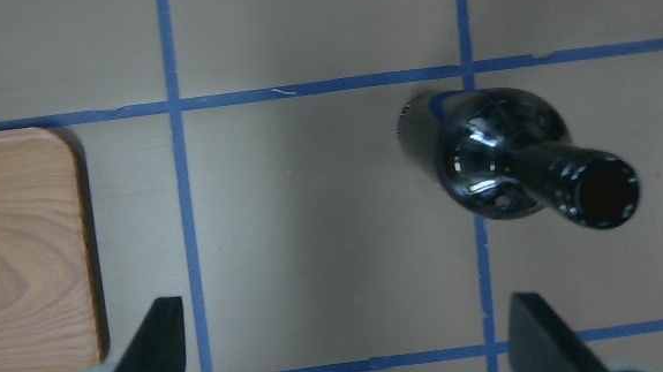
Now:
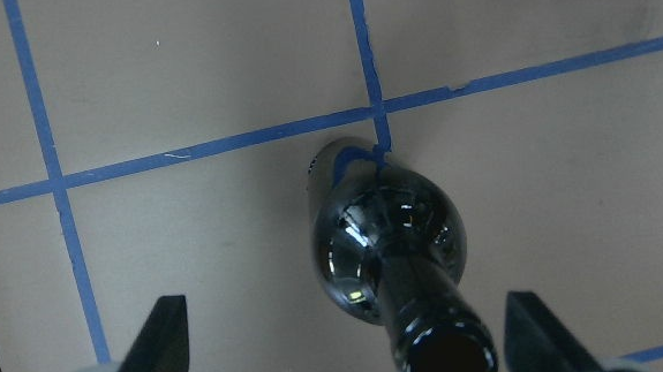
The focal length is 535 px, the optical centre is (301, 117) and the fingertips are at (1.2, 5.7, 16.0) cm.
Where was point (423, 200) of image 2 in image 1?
[541, 111]
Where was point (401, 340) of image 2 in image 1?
[560, 182]
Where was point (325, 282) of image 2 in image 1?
[449, 181]
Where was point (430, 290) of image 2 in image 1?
[570, 151]
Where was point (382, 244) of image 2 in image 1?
[509, 141]
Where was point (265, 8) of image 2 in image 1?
out of view
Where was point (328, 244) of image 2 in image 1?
[453, 151]
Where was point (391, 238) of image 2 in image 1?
[517, 134]
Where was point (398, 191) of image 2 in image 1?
[516, 104]
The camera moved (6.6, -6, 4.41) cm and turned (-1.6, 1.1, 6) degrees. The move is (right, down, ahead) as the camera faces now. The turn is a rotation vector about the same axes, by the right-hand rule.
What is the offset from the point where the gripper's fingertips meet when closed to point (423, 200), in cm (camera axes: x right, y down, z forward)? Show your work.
Same point in image 1: (541, 111)
Lens distortion: small
Without the rotation = (541, 111) rotated by (1.6, -1.1, -6) degrees = (526, 72)
Shift in y = 72 - 200 = -128 px
Pixels from centre = 72 - 117 = -45 px
Depth = (focal length * move down - pixels from centre * move ahead) / shift = (535 * (-6) - (-45) * 4.41) / (-128) = (-3210 - (-198.45)) / (-128) = -3011.55 / (-128) = 23.5 cm
Right of the camera = (x - centre x) * depth / focal length = (423 - 301) * 23.5 / 535 = 5.4 cm
Down from the camera = (y - centre y) * depth / focal length = (200 - 117) * 23.5 / 535 = 3.6 cm
Offset = (right, down, depth) - fingertips = (5.4, 3.6, 23.5) - (1.2, 5.7, 16.0) = (4.2, -2.1, 7.5) cm
Would the fingertips close on that exact spot? no
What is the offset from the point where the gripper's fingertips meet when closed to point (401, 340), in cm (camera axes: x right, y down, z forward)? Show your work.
Same point in image 1: (560, 182)
Lens distortion: small
Without the rotation = (560, 182) rotated by (1.6, -1.1, -6) degrees = (551, 140)
Shift in y = 140 - 340 = -200 px
Pixels from centre = 140 - 117 = 23 px
Depth = (focal length * move down - pixels from centre * move ahead) / shift = (535 * (-6) - 23 * 4.41) / (-200) = (-3210 - 101.43) / (-200) = -3311.43 / (-200) = 16.6 cm
Right of the camera = (x - centre x) * depth / focal length = (401 - 301) * 16.6 / 535 = 3.1 cm
Down from the camera = (y - centre y) * depth / focal length = (340 - 117) * 16.6 / 535 = 6.9 cm
Offset = (right, down, depth) - fingertips = (3.1, 6.9, 16.6) - (1.2, 5.7, 16.0) = (1.9, 1.2, 0.6) cm
Would the fingertips close on that exact spot? maybe
